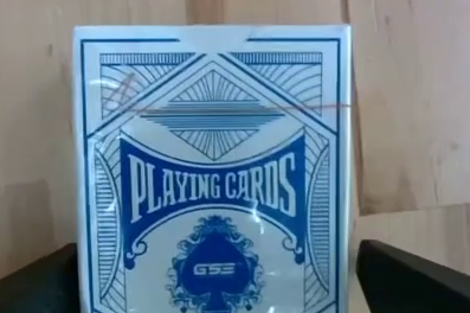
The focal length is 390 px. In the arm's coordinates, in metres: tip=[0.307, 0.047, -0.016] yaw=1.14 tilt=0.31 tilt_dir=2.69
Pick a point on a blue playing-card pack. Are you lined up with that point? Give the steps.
Blue playing-card pack: pixel (214, 212)
Spot straight below the gripper: (232, 263)
Gap right in the picture: about -0.006 m
Gap up in the picture: about 0.017 m
Picture right, in the arm's axes = (cos(yaw), sin(yaw)) = (cos(1.14), sin(1.14)) = (0.418, 0.909)
Picture up, in the arm's axes = (-sin(yaw), cos(yaw)) = (-0.909, 0.418)
Move = gap right * picture right + gap up * picture up = -0.006 * (0.418, 0.909) + 0.017 * (-0.909, 0.418) = (-0.018, 0.002) m
Target = tip + move = (0.307, 0.047) + (-0.018, 0.002) = (0.289, 0.049) m
Length of the move = sqrt((-0.018)^2 + 0.002^2) = 0.018 m
Lined up (within 0.02 m)? 0.018 < 0.02, so yes
